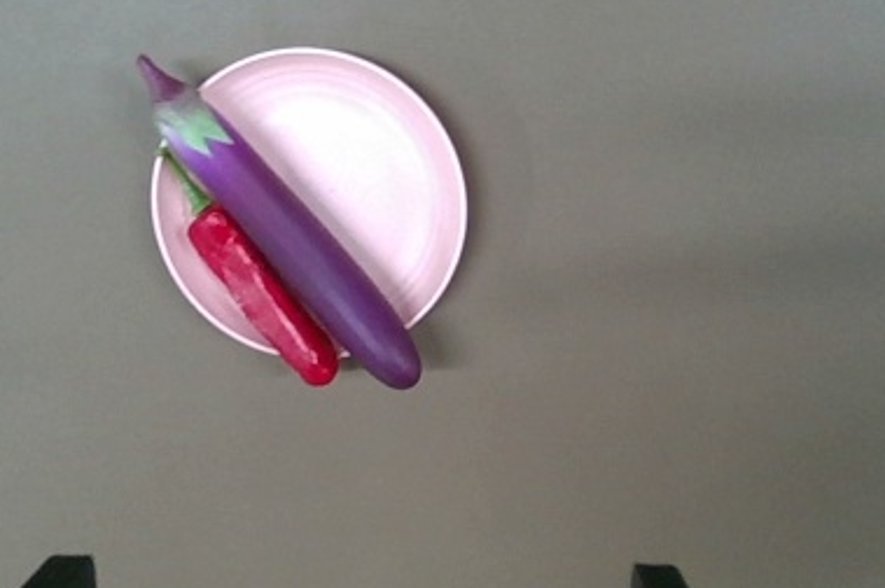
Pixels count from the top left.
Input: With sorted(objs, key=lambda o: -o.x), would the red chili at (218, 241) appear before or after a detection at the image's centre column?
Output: After.
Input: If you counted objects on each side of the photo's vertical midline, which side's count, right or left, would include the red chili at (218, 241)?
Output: Left.
